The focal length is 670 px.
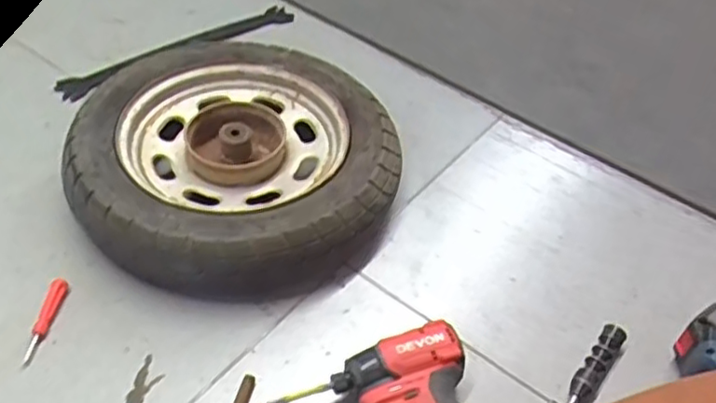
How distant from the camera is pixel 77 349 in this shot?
2.208ft

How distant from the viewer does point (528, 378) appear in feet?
2.27

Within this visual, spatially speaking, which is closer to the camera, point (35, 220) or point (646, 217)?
point (35, 220)

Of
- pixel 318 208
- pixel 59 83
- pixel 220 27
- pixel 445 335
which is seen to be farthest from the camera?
pixel 220 27

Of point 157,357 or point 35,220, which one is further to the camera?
point 35,220

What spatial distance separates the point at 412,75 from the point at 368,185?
1.322 feet

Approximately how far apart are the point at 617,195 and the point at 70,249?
2.325ft

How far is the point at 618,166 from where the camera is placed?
967mm

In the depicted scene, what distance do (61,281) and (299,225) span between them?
267 mm

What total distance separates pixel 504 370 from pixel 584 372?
0.258 ft

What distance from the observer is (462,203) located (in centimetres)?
88.8

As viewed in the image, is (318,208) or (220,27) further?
(220,27)

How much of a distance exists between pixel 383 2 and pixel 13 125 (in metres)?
0.61

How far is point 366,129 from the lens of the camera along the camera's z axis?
84.9 centimetres

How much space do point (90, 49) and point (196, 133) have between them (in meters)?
0.36

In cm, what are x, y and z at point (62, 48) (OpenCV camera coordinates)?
(-48.0, -25.0, 108.9)

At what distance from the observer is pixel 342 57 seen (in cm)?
114.5

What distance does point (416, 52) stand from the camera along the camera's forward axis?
111.3cm

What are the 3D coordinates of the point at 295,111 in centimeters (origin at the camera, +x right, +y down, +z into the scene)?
(-8.6, -12.2, 91.1)

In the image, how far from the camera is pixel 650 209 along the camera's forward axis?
0.93 meters

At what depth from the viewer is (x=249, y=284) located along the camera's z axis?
2.295 feet

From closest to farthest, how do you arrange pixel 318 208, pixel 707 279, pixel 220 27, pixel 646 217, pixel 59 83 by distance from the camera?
pixel 318 208 < pixel 707 279 < pixel 646 217 < pixel 59 83 < pixel 220 27

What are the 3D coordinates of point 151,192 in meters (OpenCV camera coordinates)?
(-0.235, -0.010, 0.762)
